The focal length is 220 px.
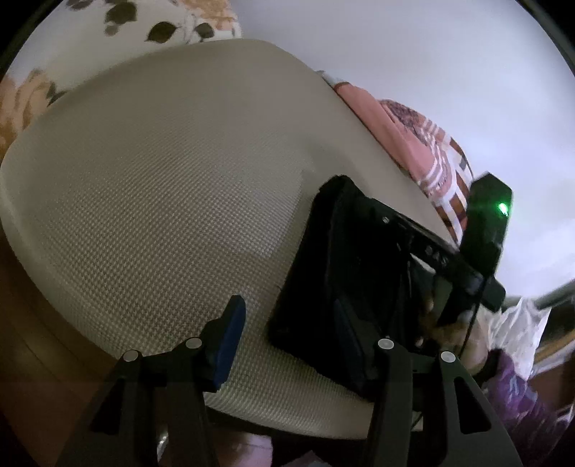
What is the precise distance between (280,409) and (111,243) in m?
0.16

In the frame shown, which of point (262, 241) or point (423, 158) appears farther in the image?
point (423, 158)

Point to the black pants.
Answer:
(345, 280)

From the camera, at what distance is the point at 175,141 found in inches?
6.25

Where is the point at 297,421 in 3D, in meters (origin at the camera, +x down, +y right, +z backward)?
(0.139, 0.008, -0.130)

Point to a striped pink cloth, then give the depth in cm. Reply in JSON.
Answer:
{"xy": [428, 151], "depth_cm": 40.4}

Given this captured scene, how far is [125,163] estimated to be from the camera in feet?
0.42

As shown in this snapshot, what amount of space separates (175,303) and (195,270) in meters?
0.03

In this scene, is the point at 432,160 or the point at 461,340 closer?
the point at 461,340

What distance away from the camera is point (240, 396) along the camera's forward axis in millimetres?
119

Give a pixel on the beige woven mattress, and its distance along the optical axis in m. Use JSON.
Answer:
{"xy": [162, 201], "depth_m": 0.138}

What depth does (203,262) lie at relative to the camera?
14.2 cm

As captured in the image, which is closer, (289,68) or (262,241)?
(262,241)

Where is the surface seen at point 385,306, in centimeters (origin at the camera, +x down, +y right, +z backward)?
(6.4, 9.8, -20.0)

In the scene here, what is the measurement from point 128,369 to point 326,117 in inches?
15.74

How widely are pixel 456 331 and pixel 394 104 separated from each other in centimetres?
60.4

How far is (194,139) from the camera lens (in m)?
0.17

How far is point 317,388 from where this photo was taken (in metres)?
0.15

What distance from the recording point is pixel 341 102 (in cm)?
41.9

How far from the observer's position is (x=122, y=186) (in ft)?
0.40
